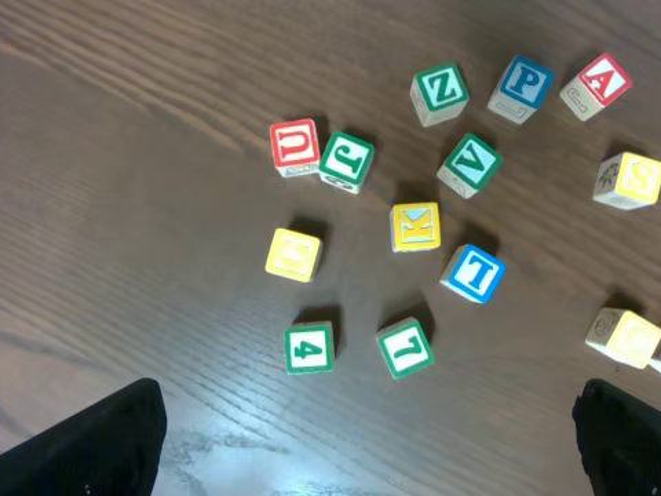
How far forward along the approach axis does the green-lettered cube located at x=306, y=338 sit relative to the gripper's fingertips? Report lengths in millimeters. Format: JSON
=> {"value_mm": 165}
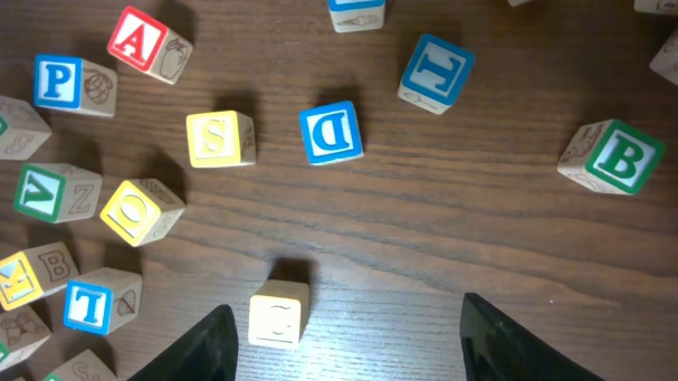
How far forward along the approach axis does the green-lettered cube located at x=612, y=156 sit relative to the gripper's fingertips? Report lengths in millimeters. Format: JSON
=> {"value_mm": 107}
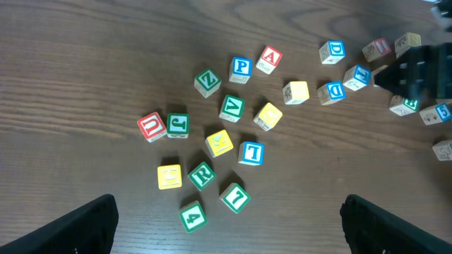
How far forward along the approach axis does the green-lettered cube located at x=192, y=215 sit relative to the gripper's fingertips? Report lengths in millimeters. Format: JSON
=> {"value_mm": 150}
